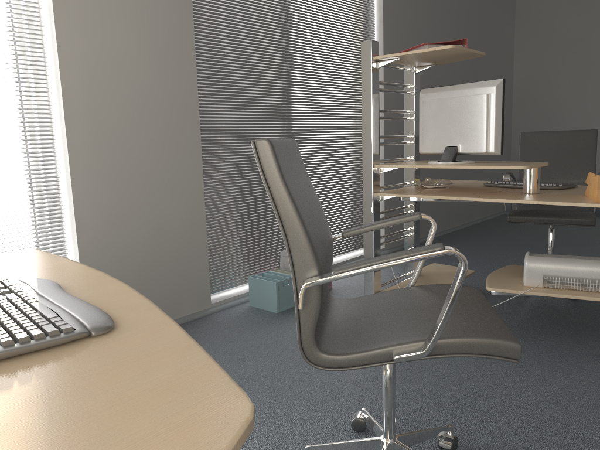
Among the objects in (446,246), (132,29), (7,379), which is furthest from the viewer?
(132,29)

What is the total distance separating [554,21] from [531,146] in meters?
3.60

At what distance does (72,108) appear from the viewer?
8.17 ft

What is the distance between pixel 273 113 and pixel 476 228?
126 inches

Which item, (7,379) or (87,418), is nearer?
(87,418)

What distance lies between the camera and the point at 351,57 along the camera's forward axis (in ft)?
13.9

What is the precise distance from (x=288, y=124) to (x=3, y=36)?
188cm

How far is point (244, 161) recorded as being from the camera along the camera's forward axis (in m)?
3.44

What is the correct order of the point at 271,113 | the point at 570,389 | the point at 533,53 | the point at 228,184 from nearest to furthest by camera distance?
1. the point at 570,389
2. the point at 228,184
3. the point at 271,113
4. the point at 533,53

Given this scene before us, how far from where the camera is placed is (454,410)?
6.52 ft

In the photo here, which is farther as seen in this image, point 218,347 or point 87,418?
point 218,347

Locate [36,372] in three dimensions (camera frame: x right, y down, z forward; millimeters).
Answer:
(-366, 206, 723)

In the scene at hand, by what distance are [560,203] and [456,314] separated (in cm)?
117

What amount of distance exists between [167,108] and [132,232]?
0.72 m

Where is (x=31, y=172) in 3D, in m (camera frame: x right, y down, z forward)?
(-1.31, -0.26, 2.54)

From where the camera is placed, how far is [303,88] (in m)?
3.81

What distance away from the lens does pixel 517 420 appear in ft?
6.25

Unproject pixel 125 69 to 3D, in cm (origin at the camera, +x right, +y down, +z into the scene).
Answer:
(-90, -80, 268)

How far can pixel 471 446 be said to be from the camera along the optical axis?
69.0 inches

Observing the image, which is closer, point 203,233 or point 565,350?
point 565,350

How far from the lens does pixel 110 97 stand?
2.63 m

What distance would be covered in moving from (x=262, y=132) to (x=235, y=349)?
1554 millimetres

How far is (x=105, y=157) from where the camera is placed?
2636mm
